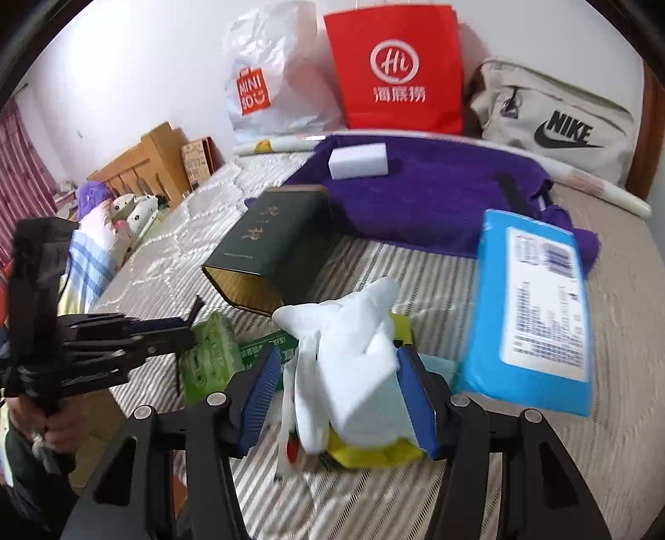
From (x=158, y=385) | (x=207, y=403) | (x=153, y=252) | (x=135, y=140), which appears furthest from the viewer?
(x=135, y=140)

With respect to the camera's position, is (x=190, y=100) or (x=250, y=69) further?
(x=190, y=100)

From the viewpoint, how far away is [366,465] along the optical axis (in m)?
0.113

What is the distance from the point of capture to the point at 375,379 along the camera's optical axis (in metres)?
0.107

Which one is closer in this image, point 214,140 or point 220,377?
point 220,377

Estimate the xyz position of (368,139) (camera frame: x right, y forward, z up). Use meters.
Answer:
(0.057, 0.387, 0.214)

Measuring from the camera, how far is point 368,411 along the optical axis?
0.102 metres

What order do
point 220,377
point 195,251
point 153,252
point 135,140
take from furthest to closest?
point 135,140 > point 153,252 > point 195,251 > point 220,377

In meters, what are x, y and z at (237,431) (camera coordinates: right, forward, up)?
(-0.029, 0.063, -0.048)

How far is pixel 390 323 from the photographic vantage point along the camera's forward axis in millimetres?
134

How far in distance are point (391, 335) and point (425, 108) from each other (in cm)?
43.8

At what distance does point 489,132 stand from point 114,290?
0.706 m

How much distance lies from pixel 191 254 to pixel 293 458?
309 mm

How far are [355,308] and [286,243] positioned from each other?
9.4 cm

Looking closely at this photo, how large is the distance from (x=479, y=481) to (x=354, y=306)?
4.05 inches

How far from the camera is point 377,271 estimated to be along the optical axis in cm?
24.5

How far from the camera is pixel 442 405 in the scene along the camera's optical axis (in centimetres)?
7.0

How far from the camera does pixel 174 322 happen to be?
0.620 feet

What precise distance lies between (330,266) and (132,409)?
0.267 meters

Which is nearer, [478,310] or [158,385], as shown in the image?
[478,310]

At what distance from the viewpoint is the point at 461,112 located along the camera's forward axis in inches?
14.33

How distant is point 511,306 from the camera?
0.416ft

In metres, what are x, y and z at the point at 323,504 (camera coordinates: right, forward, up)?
(-0.007, 0.120, -0.154)
